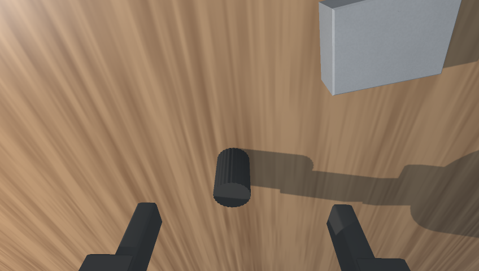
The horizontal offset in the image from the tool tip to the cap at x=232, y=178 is 0.007 metres left.
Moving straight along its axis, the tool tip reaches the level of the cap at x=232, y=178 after 0.011 metres.
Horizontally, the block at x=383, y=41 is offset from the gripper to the right.
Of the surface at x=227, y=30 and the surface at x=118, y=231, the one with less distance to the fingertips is the surface at x=227, y=30.
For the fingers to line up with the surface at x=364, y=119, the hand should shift 0.072 metres right.
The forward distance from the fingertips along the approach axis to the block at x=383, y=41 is 0.018 metres.
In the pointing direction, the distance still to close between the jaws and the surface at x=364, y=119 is 0.039 metres.
